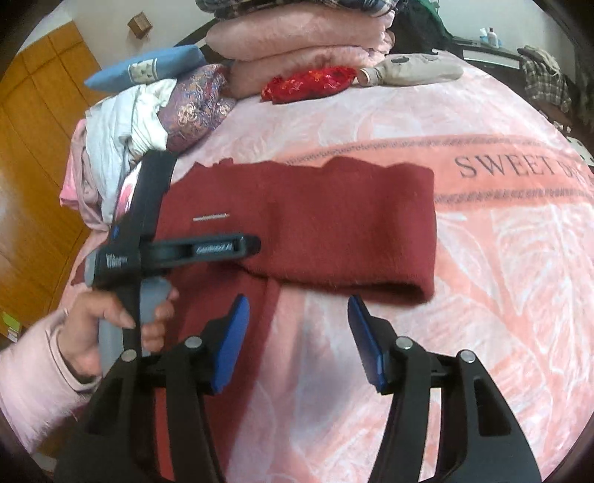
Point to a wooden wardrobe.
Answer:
[33,148]

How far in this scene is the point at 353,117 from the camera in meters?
0.364

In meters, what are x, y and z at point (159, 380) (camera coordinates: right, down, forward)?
(-0.050, 0.049, 0.060)

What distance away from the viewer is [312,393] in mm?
152

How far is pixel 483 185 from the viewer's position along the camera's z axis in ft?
0.639

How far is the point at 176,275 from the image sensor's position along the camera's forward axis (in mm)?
279

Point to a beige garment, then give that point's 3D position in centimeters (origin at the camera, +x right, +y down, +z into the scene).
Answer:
(419, 68), at (28.5, -41.2, 35.9)

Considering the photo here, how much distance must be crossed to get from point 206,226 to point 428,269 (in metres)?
0.283

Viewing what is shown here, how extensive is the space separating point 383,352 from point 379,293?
11.5 centimetres

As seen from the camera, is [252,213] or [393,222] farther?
[252,213]

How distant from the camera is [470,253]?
0.544ft

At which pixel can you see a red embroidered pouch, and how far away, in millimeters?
[307,84], 495 millimeters

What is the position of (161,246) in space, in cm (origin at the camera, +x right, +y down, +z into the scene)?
(-9.5, 0.2, 13.8)

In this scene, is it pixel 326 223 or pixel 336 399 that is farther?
pixel 326 223

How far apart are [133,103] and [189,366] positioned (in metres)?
0.691

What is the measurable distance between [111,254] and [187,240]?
0.057 m

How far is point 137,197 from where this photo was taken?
0.131 m

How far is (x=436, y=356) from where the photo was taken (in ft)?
0.234

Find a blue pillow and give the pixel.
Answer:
[148, 67]

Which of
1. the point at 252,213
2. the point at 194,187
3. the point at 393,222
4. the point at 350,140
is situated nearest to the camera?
the point at 393,222

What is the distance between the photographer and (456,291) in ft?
0.508

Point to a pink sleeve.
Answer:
(34, 378)
